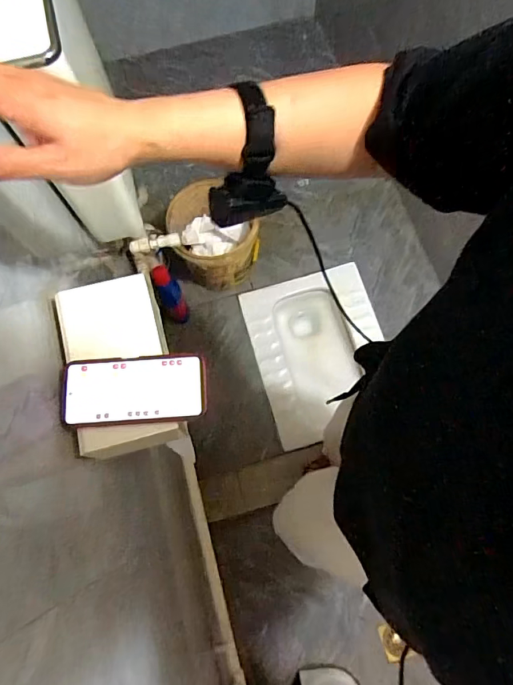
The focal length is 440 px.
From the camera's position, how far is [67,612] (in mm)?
418

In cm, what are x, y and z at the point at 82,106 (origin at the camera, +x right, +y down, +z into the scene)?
(-11.9, -16.2, 30.6)

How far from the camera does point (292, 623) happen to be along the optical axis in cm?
123.3

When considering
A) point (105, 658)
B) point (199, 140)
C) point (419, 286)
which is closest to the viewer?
point (199, 140)

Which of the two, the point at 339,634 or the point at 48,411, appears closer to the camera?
the point at 48,411

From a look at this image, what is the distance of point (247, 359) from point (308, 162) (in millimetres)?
1028

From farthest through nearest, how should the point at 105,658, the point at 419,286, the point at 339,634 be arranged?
the point at 419,286, the point at 339,634, the point at 105,658

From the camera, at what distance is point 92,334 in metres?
0.58

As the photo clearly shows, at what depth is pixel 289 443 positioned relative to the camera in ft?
4.33

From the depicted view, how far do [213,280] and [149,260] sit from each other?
0.27m

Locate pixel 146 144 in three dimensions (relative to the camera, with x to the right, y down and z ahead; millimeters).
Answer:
(-81, -145, 328)

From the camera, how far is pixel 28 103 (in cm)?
28.7

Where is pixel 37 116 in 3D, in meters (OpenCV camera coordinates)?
(-0.142, -0.147, 0.290)

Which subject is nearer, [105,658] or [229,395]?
[105,658]

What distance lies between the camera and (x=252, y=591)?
4.051ft

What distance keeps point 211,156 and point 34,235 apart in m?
0.57

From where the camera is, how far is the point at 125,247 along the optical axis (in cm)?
106.8

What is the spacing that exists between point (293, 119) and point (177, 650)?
0.92 metres

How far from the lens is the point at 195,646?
86.8cm

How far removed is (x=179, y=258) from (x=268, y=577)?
36.59 inches

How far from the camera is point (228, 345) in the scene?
1388 mm

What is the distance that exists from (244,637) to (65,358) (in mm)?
999

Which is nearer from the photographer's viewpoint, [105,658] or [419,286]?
[105,658]
